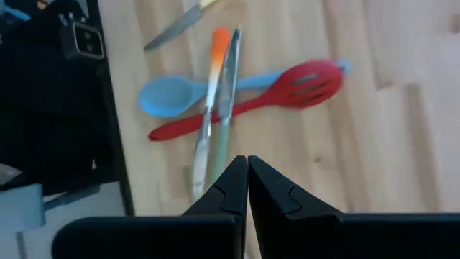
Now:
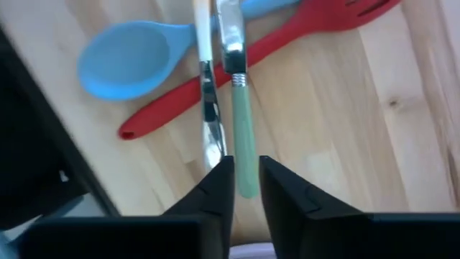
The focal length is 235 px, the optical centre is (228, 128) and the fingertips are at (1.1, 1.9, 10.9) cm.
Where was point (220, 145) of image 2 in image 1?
[205, 159]
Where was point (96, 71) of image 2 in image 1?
[148, 97]
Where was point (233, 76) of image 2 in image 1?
[222, 119]
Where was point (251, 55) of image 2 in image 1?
[236, 109]
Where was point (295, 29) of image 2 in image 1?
[266, 100]
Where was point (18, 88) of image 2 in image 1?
[102, 96]
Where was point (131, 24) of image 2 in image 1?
[174, 78]
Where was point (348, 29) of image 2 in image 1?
[295, 107]
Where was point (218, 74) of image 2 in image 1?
[214, 115]
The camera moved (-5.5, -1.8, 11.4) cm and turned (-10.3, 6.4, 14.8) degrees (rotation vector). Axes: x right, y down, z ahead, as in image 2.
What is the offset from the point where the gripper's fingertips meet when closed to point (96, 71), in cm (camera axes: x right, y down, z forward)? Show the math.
In image 1: (148, 97)
Lens distortion: small
Without the rotation = (148, 97) rotated by (10.3, -6.4, -14.8) degrees = (103, 78)
Parallax in x = 103 − 96 = 7 px, too small to triangulate
Estimated depth ≈ 19.1 cm
Right of the camera ≈ -10.9 cm
Down from the camera ≈ -4.7 cm
From the fingertips = (right, down, depth) − fingertips = (-10.9, -4.7, 19.1) − (1.1, 1.9, 10.9) = (-12.0, -6.6, 8.2) cm
Between the fingers? no
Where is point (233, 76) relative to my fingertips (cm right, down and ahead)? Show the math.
In image 1: (222, 119)
Lens distortion: small
Without the rotation = (222, 119) rotated by (10.3, -6.4, -14.8) degrees = (188, 81)
Parallax in x = 188 − 233 = -45 px
Pixels from centre = 188 − 228 = -40 px
Depth = (focal length × move right − pixels from centre × move ahead) ÷ parallax = (235 × (-5.5) − (-40) × 11.4) ÷ (-45) = (-1292.5 − (-456)) ÷ (-45) = -836.5 ÷ (-45) = 18.6 cm
Right of the camera = (x − centre x) × depth ÷ focal length = (233 − 228) × 18.6 ÷ 235 = 0.4 cm
Down from the camera = (y − centre y) × depth ÷ focal length = (76 − 128) × 18.6 ÷ 235 = -4.1 cm
From the fingertips = (right, down, depth) − fingertips = (0.4, -4.1, 18.6) − (1.1, 1.9, 10.9) = (-0.7, -6.0, 7.7) cm
Between the fingers? no
